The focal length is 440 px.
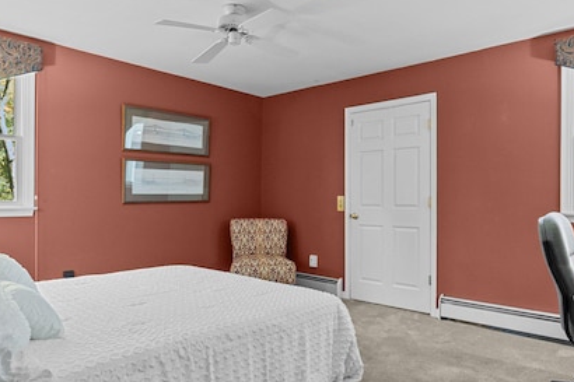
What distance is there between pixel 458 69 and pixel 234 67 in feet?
7.02

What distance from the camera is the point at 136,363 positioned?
4.82 ft

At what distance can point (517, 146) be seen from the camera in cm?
359

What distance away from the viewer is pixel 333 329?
88.7 inches

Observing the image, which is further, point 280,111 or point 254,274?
point 280,111

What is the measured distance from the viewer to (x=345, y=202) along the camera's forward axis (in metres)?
4.75

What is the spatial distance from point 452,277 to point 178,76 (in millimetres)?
3434

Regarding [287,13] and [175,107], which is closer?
[287,13]

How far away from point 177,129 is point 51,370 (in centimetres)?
358

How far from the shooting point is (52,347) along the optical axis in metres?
1.51

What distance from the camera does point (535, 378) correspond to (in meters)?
2.59

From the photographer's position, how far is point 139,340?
158 cm

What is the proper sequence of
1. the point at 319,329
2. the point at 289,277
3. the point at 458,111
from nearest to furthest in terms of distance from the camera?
the point at 319,329, the point at 458,111, the point at 289,277

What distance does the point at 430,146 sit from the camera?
411 cm

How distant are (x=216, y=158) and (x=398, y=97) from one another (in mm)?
2133

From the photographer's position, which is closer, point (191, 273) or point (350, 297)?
point (191, 273)

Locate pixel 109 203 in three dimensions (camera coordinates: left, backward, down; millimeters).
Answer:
(1674, -4173, 121)

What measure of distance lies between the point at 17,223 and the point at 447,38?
3.83m

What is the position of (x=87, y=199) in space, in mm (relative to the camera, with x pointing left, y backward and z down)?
(1817, -4026, 79)

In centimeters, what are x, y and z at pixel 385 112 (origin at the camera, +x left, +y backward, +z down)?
(-101, -442, -80)

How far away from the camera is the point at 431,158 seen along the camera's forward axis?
409cm

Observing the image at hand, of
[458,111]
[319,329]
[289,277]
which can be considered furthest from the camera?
[289,277]

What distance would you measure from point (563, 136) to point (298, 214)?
112 inches
